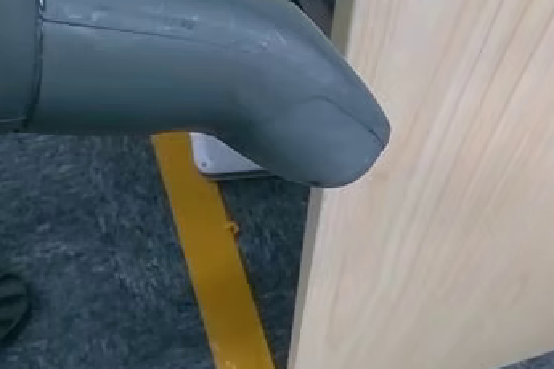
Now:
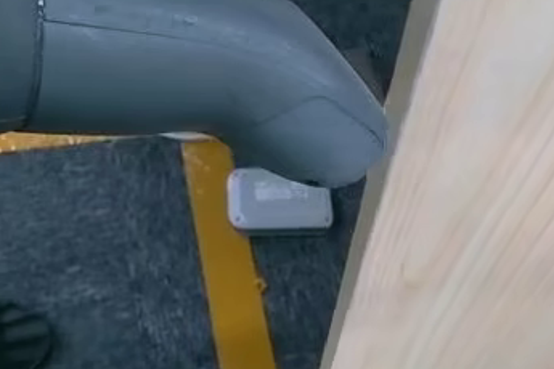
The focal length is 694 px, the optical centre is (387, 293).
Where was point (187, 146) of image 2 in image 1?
hidden
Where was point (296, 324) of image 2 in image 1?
[272, 263]
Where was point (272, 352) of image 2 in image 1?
[250, 293]
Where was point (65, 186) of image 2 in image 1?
[25, 145]
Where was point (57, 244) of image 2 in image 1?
[23, 203]
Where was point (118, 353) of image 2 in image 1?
[97, 306]
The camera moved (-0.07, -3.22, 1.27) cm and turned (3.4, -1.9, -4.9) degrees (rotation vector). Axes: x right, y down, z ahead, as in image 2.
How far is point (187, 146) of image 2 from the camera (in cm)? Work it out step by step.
In image 1: hidden, so can't triangulate
Depth by eye: about 86.4 cm
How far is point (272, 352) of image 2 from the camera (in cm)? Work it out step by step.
In image 1: (250, 293)
Lens distortion: small
With the camera's turn undone = (250, 293) rotated by (-3.4, 1.9, 4.9) degrees = (272, 323)
Shift in y = 323 - 352 = -29 px
Pixels from centre = 323 - 293 = 30 px
Depth = (focal length * move down - pixels from centre * move ahead) / shift = (694 * (-3.22) - 30 * 1.27) / (-29) = (-2234.68 - 38.1) / (-29) = -2272.78 / (-29) = 78.4 cm
